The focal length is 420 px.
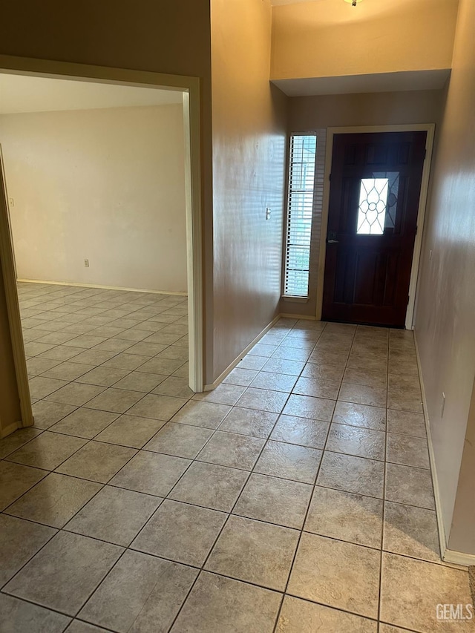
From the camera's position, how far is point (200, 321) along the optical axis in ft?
9.71

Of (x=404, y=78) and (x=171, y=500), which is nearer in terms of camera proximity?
(x=171, y=500)

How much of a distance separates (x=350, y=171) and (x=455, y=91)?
1.53 m

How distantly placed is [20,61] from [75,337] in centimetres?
266

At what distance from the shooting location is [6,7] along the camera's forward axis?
2127 millimetres

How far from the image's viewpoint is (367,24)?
348cm

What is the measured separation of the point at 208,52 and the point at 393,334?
125 inches

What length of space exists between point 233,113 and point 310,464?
2421 mm

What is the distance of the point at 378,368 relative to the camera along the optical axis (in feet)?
11.7

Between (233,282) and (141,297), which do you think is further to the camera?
(141,297)

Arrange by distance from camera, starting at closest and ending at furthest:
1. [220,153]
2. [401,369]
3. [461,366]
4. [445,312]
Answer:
1. [461,366]
2. [445,312]
3. [220,153]
4. [401,369]

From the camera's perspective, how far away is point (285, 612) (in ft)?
4.77

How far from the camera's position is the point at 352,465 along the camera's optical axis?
2.26 meters

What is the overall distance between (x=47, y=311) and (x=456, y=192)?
4.63 meters

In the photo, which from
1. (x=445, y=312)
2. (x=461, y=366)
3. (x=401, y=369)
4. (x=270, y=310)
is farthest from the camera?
(x=270, y=310)

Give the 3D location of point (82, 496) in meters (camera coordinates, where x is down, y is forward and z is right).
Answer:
(0.85, 2.00, -0.73)

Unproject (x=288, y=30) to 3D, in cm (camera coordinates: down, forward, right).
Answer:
(-250, 369, 44)

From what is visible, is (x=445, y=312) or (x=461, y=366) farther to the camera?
(x=445, y=312)

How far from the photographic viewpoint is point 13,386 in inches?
98.7

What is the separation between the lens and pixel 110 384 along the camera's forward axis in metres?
3.23

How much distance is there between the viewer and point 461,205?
2148mm

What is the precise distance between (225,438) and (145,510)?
695 mm

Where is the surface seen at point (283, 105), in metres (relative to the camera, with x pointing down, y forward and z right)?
(-2.16, 4.32, 0.47)
